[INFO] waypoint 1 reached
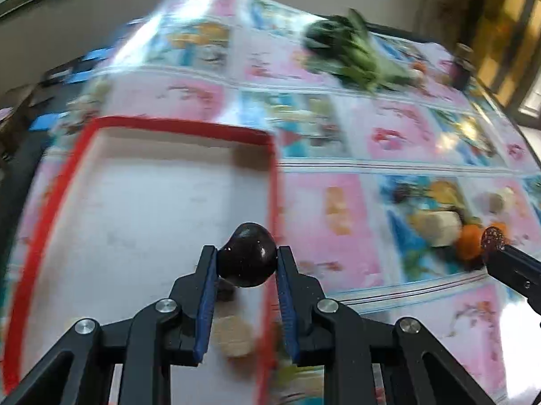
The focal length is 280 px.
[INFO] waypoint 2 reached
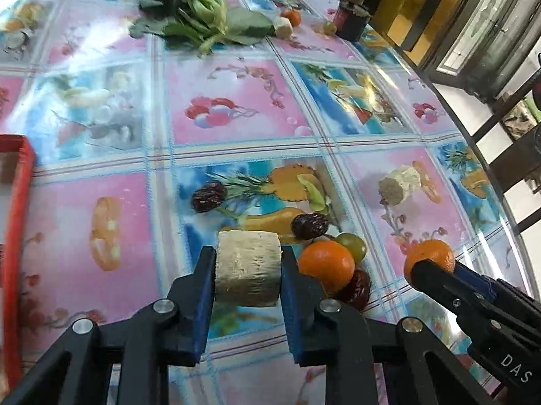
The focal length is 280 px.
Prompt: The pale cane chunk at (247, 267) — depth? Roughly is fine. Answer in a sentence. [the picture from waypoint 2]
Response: The pale cane chunk at (247, 267) sits about 10 cm away.

